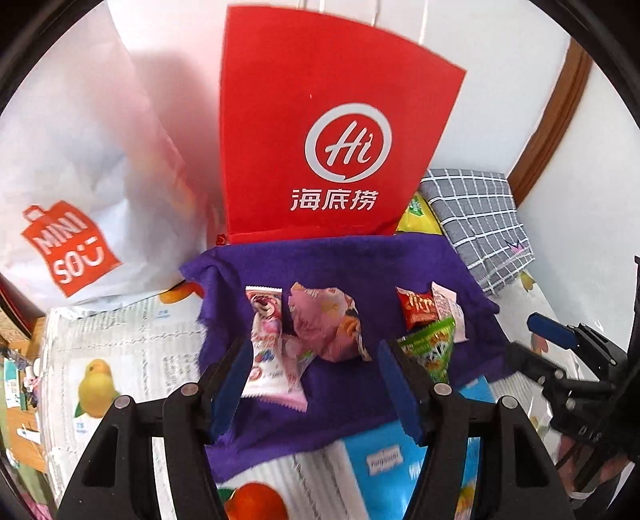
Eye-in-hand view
**How far away does the spot at pixel [401, 360] sit from the point where this was shot? Tell me briefly.**
Looks like 9.1 centimetres.

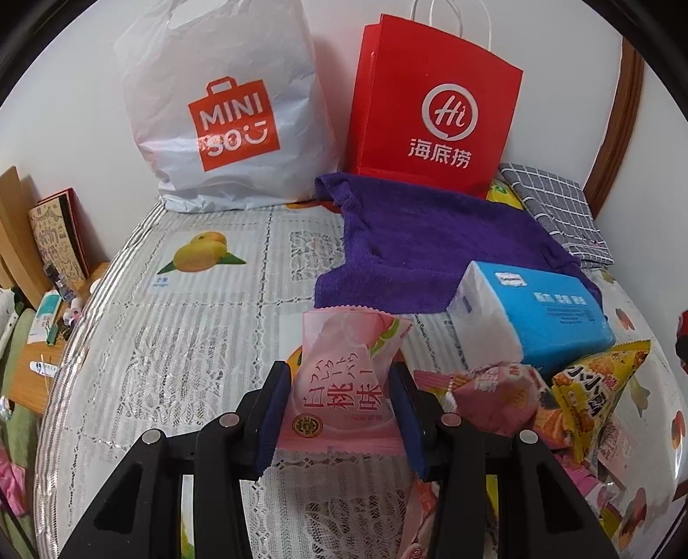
**How far away does the spot at pixel [499, 278] sit from the point where this was shot? Tell me briefly.**
Looks like 16.9 centimetres.

